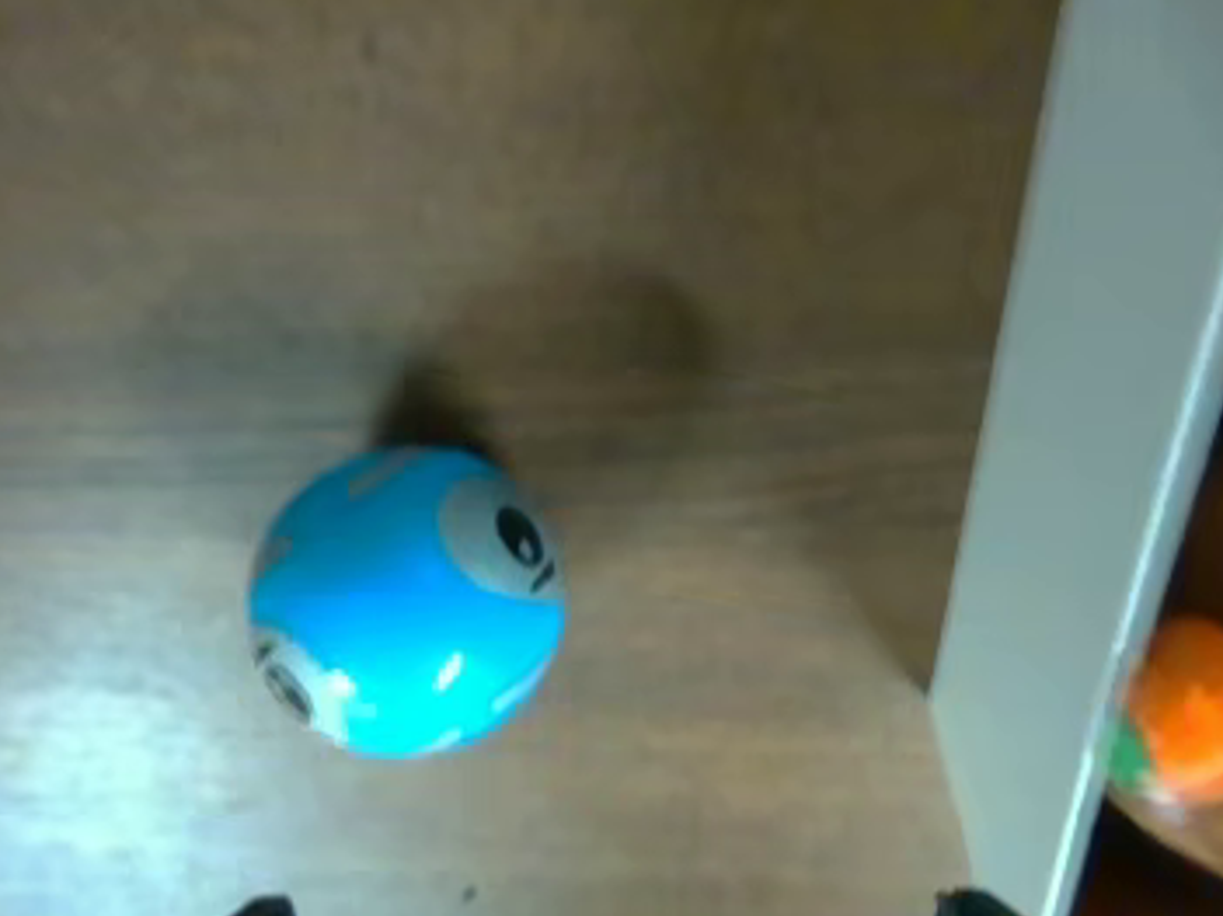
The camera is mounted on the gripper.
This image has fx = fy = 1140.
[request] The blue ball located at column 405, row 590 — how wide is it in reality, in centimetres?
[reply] 5.5 cm
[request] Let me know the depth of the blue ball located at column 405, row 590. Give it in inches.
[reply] 7.7 in
